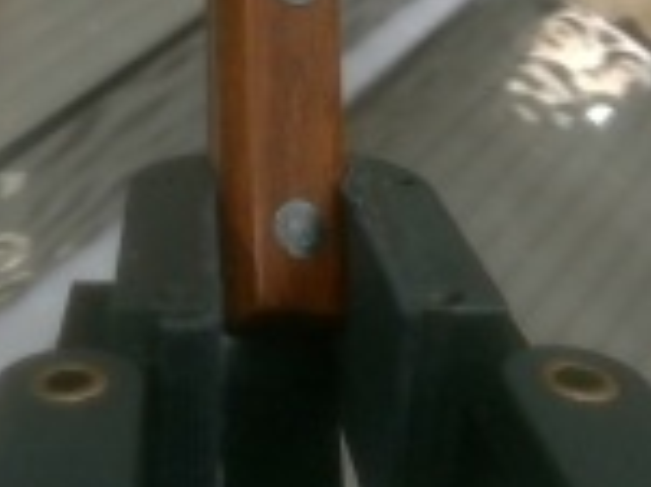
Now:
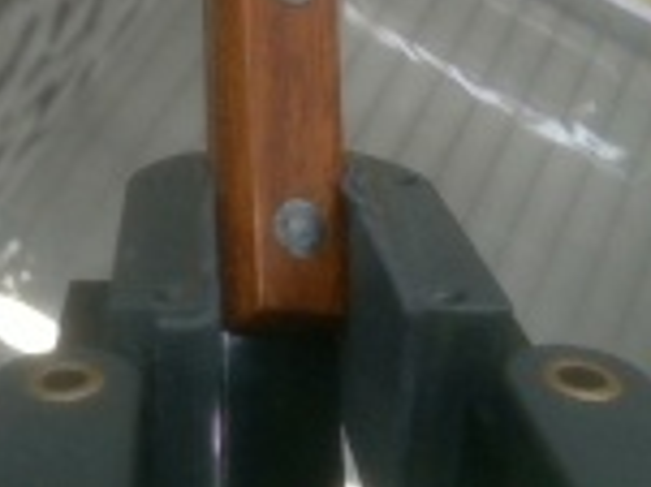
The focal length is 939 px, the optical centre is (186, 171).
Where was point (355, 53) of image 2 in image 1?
[593, 173]
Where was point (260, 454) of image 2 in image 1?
on the gripper
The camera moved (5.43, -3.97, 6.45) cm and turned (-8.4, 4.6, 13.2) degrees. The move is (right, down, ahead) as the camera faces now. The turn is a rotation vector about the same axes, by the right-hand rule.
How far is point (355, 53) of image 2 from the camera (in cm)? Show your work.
Match in image 1: (593, 173)
Lens distortion: small
With the camera's turn undone = (593, 173) rotated by (8.4, -4.6, -13.2) degrees = (487, -46)
Parallax in x = 487 − 355 = 132 px
Pixels from centre = 487 − 186 = 301 px
Depth = (focal length × move right − pixels from centre × move ahead) ÷ parallax = (939 × 5.43 − 301 × 6.45) ÷ 132 = (5098.77 − 1941.45) ÷ 132 = 3157.32 ÷ 132 = 23.9 cm
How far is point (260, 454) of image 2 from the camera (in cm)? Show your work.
Match in image 1: it moves with the camera, so can't triangulate
Estimated depth ≈ 9.0 cm
